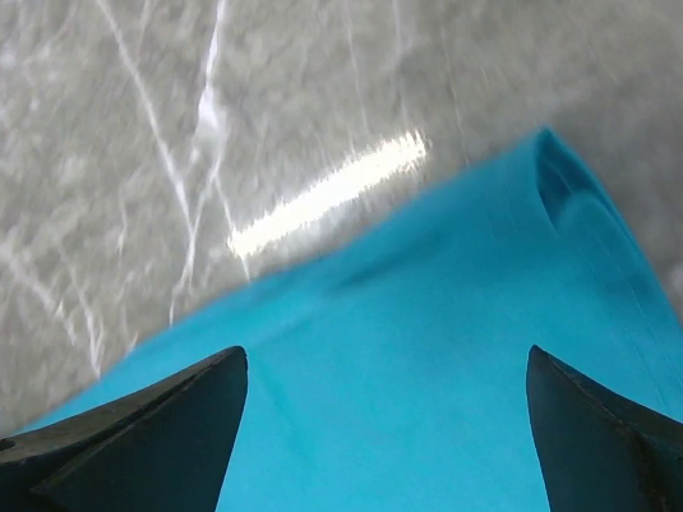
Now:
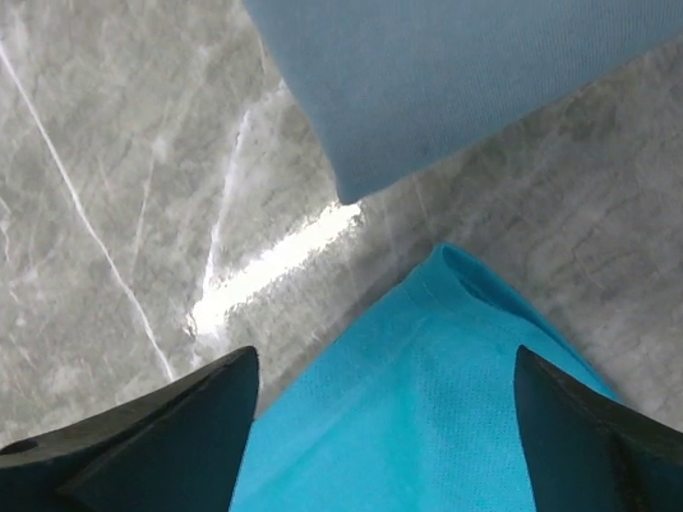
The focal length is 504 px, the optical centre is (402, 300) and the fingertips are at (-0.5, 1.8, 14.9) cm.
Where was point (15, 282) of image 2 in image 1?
[29, 61]
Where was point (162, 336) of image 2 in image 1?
[164, 125]
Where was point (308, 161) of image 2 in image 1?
out of view
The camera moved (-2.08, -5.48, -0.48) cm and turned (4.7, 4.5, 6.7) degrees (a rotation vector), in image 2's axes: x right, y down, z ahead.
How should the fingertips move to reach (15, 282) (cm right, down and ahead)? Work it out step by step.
Match in image 1: (29, 61)
Lens distortion: small
With the camera's turn undone = (29, 61) rotated by (-4.7, -4.5, -6.7) degrees = (-47, 144)
Disparity in y = 144 - 282 = -138 px
Pixels from centre = 144 - 300 = -156 px
Depth = (focal length * move down - pixels from centre * move ahead) / disparity = (504 * (-5.48) - (-156) * (-0.48)) / (-138) = (-2761.92 - 74.88) / (-138) = -2836.8 / (-138) = 20.6 cm
Right of the camera ≈ -16.0 cm
Down from the camera ≈ -0.7 cm
Offset = (right, down, depth) - fingertips = (-16.0, -0.7, 20.6) - (-0.5, 1.8, 14.9) = (-15.5, -2.5, 5.7) cm
If I closed now, would that point be between the fingertips? no
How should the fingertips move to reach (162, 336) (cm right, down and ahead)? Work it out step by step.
Match in image 1: (164, 125)
Lens distortion: small
With the camera's turn undone = (164, 125) rotated by (-4.7, -4.5, -6.7) degrees = (103, 195)
Disparity in y = 195 - 336 = -141 px
Pixels from centre = 195 - 300 = -105 px
Depth = (focal length * move down - pixels from centre * move ahead) / disparity = (504 * (-5.48) - (-105) * (-0.48)) / (-141) = (-2761.92 - 50.4) / (-141) = -2812.32 / (-141) = 19.9 cm
Right of the camera = (x - centre x) * depth / focal length = (162 - 402) * 19.9 / 504 = -9.5 cm
Down from the camera = (y - centre y) * depth / focal length = (336 - 300) * 19.9 / 504 = 1.4 cm
Offset = (right, down, depth) - fingertips = (-9.5, 1.4, 19.9) - (-0.5, 1.8, 14.9) = (-9.0, -0.4, 5.0) cm
If I closed now, would that point be between the fingertips? no
